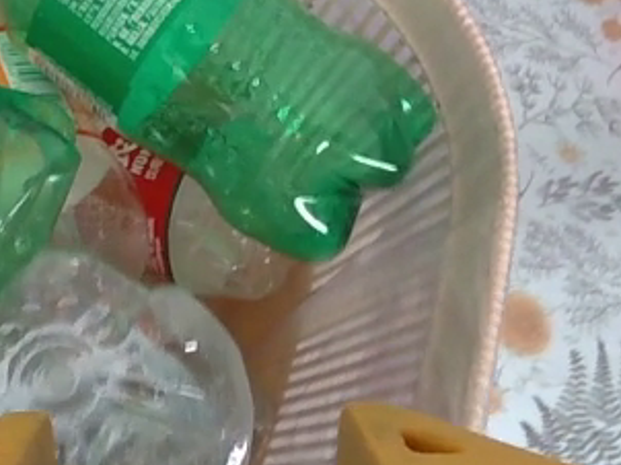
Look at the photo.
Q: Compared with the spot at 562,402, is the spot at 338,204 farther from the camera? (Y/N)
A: N
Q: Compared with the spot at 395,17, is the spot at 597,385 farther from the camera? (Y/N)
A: Y
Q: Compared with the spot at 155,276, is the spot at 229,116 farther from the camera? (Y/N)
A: N
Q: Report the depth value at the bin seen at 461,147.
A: 21.9 cm
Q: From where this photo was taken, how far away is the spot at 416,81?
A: 23.1 cm
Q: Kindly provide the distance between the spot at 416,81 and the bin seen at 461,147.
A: 2.5 cm
